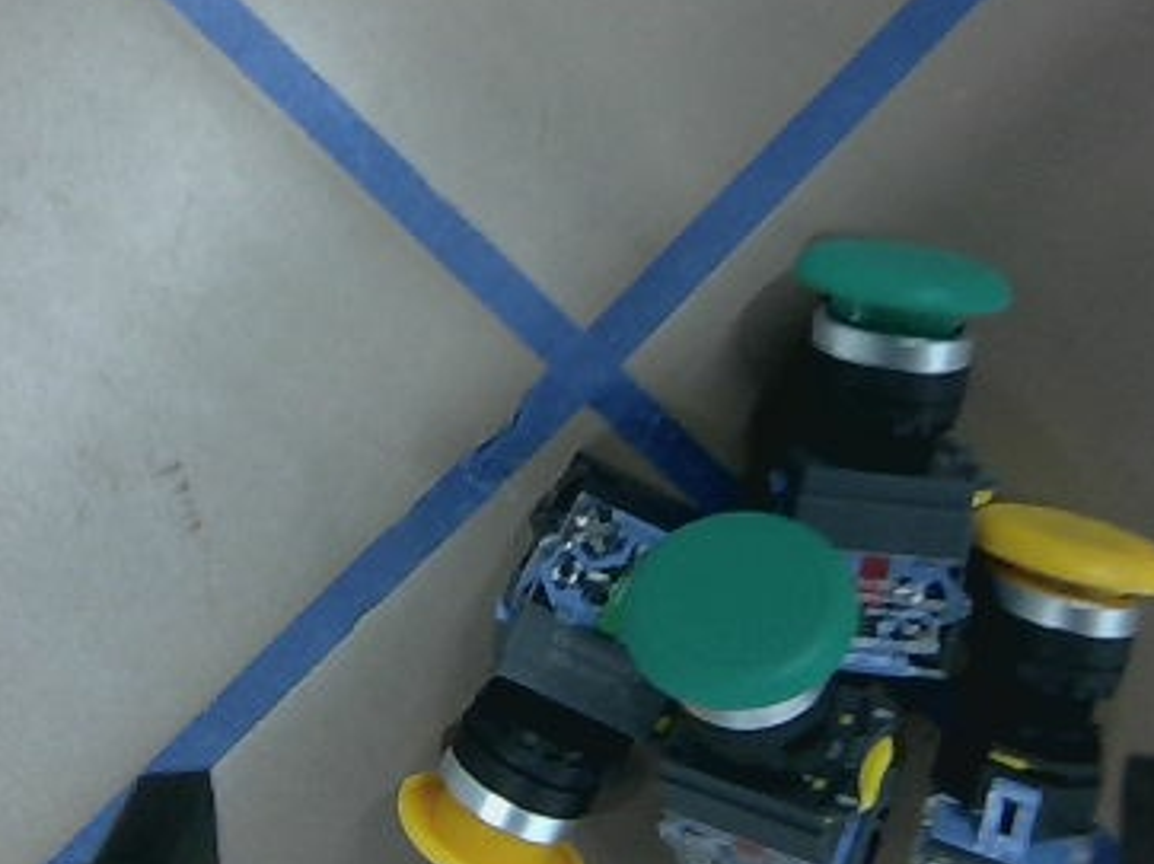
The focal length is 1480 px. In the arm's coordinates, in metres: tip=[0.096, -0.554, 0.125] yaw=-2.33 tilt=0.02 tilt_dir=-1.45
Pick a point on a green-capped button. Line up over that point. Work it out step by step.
Green-capped button: pixel (884, 285)
Going straight down, the gripper lands at: (605, 519)
Error right in the image ≈ 0.049 m
Error up in the image ≈ 0.044 m
Image right, in the arm's axes = (cos(yaw), sin(yaw)) = (cos(-2.33), sin(-2.33)) = (-0.688, -0.725)
Image up, in the arm's axes = (-sin(yaw), cos(yaw)) = (0.725, -0.688)
Move = error right × image right + error up × image up = 0.049 × (-0.688, -0.725) + 0.044 × (0.725, -0.688) = (-0.002, -0.066) m
Target = tip + move = (0.096, -0.554) + (-0.002, -0.066) = (0.094, -0.620) m
Distance to move = √((-0.002)² + (-0.066)²) = 0.066 m
Lined up before the move (within 0.02 m)? 0.066 ≥ 0.02, so no
